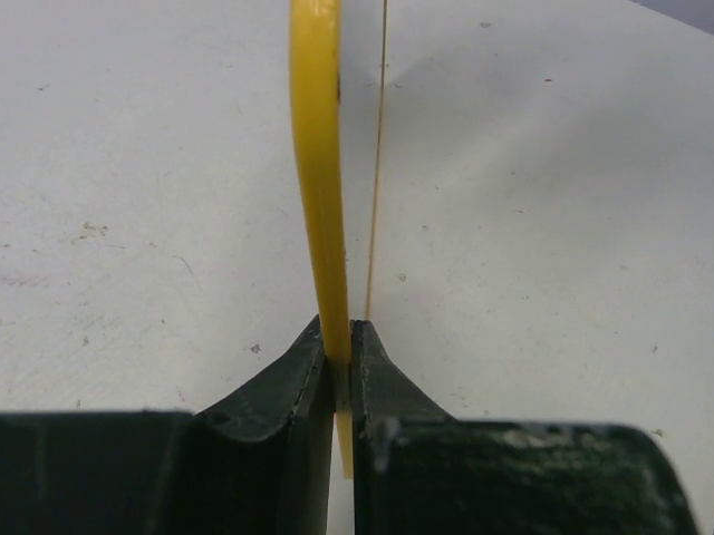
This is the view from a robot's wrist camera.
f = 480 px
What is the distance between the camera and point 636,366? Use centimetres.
26.5
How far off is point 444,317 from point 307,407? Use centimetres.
19.9
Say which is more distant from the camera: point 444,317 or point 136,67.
point 136,67
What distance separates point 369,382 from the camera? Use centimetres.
9.3
